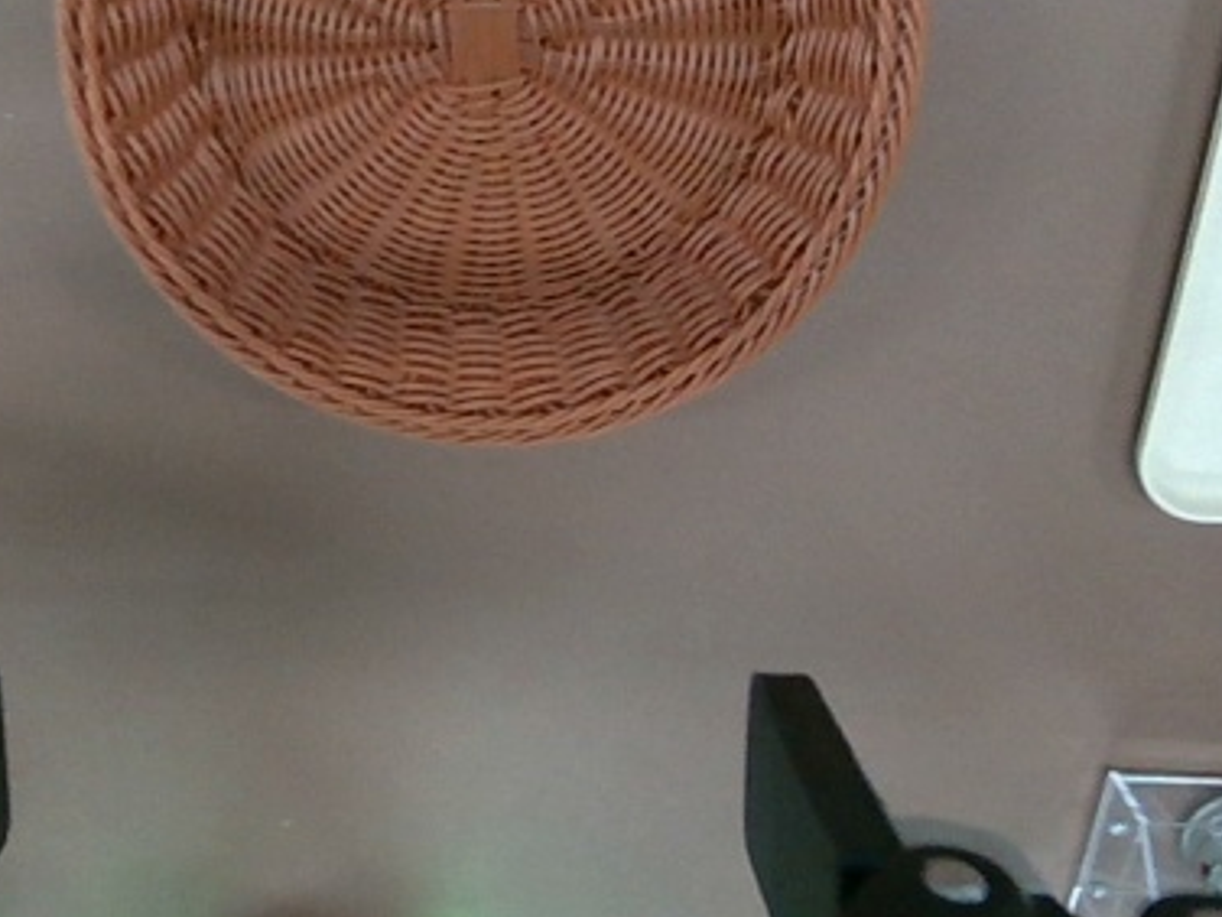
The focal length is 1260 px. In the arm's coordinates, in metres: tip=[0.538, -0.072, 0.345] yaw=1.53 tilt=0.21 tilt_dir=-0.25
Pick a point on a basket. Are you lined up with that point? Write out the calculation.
Basket: pixel (489, 11)
Where the gripper would land: (479, 104)
Offset right in the picture ≈ 0.004 m
Offset up in the picture ≈ 0.034 m
Picture right, in the arm's axes = (cos(yaw), sin(yaw)) = (cos(1.53), sin(1.53)) = (0.041, 0.999)
Picture up, in the arm's axes = (-sin(yaw), cos(yaw)) = (-0.999, 0.041)
Move = offset right * picture right + offset up * picture up = 0.004 * (0.041, 0.999) + 0.034 * (-0.999, 0.041) = (-0.034, 0.005) m
New position = tip + move = (0.538, -0.072) + (-0.034, 0.005) = (0.504, -0.067) m
Length of the move = sqrt((-0.034)^2 + 0.005^2) = 0.034 m
Lined up (within 0.02 m)? 0.034 >= 0.02, so no
